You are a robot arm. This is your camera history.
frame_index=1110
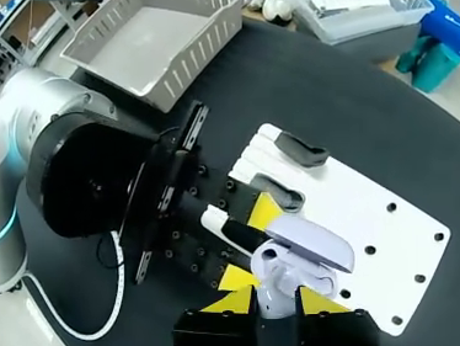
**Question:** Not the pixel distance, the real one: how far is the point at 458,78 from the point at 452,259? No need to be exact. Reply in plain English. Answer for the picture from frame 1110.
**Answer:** It's about 151 cm.

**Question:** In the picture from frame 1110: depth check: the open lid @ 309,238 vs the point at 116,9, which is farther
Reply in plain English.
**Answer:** The farther one is the point at 116,9.

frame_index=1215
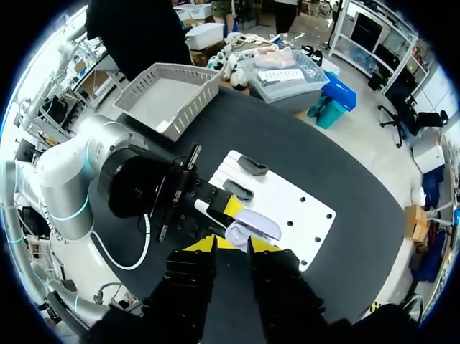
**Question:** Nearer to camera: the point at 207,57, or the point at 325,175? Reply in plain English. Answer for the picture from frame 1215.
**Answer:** The point at 325,175 is the nearer one.

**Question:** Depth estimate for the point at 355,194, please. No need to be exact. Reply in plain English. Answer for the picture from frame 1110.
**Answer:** 29 cm from the camera.

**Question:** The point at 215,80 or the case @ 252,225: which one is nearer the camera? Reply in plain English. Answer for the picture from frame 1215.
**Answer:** Should be the case @ 252,225.

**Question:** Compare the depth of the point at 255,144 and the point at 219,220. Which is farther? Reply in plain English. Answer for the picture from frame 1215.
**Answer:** The point at 255,144 lies farther out.

